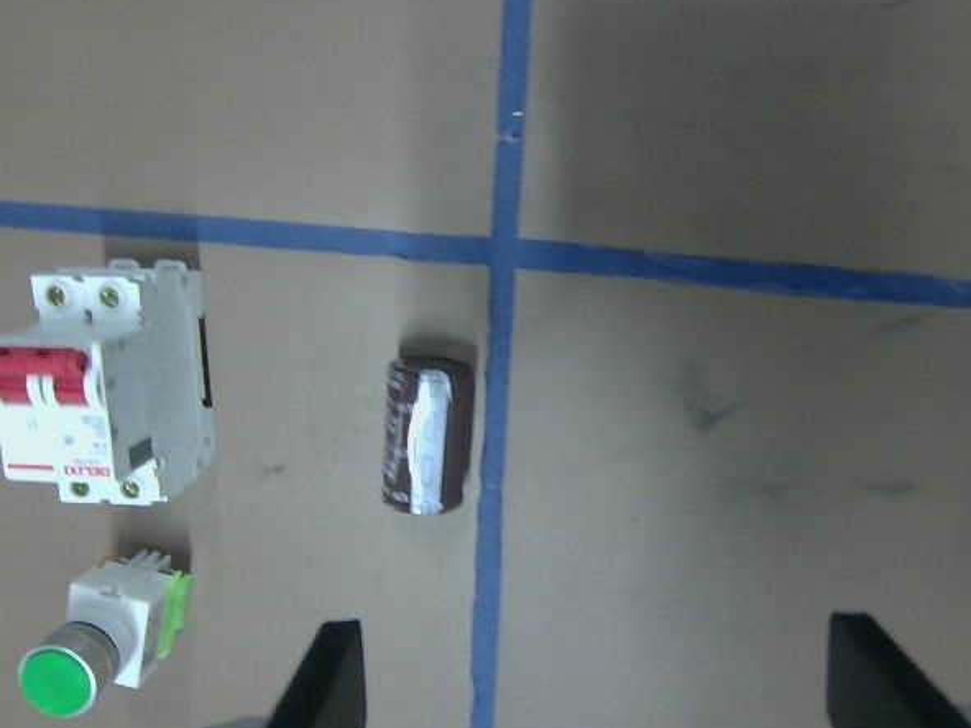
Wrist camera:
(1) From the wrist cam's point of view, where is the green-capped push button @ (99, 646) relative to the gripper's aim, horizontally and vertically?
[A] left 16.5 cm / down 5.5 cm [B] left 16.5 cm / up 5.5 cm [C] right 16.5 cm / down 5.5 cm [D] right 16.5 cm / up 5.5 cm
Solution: [A]
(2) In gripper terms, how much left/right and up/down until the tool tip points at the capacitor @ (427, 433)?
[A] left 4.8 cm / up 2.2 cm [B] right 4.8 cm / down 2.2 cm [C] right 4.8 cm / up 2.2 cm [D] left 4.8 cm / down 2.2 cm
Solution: [A]
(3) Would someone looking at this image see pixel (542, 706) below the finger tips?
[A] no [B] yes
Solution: [B]
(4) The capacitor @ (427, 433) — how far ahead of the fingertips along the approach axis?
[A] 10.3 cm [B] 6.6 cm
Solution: [A]
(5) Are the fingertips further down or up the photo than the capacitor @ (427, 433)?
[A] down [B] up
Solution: [A]
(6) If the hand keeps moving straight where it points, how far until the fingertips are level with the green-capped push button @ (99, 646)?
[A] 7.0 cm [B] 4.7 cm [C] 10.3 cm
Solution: [C]
